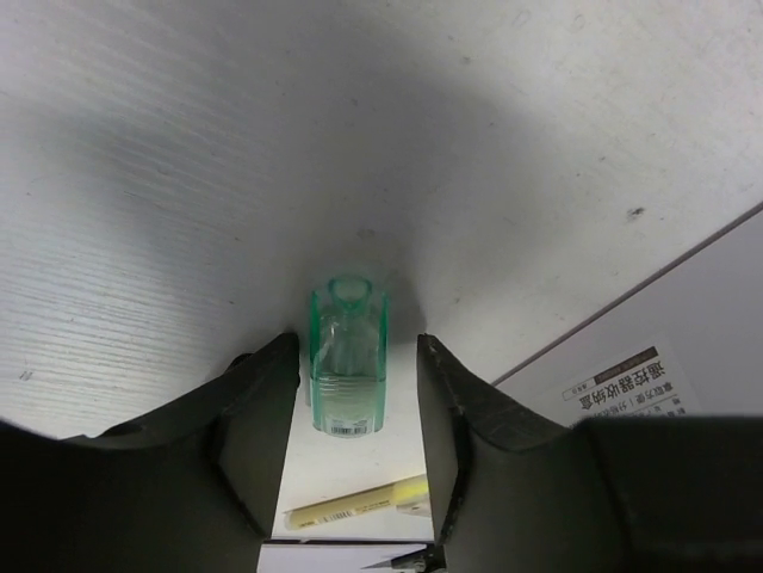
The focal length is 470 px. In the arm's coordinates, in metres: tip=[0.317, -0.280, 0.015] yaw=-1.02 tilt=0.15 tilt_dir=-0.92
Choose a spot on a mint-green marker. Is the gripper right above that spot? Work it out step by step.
Mint-green marker: at (348, 358)
Going straight down, the gripper lands at: (355, 343)
Offset right in the image ≈ -0.003 m
Offset up in the image ≈ 0.009 m, after correcting for the viewing angle (in raw pixels, the point is below the landing spot)
Image right, in the arm's axes = (cos(yaw), sin(yaw)) = (cos(-1.02), sin(-1.02)) = (0.523, -0.852)
Image up, in the arm's axes = (-sin(yaw), cos(yaw)) = (0.852, 0.523)
Move = offset right · image right + offset up · image up = -0.003 · (0.523, -0.852) + 0.009 · (0.852, 0.523) = (0.006, 0.007) m
Target = tip + move = (0.317, -0.280) + (0.006, 0.007) = (0.323, -0.273) m
Distance to move = √(0.006² + 0.007²) = 0.009 m
Lined up (within 0.02 m)? 0.009 < 0.02, so yes
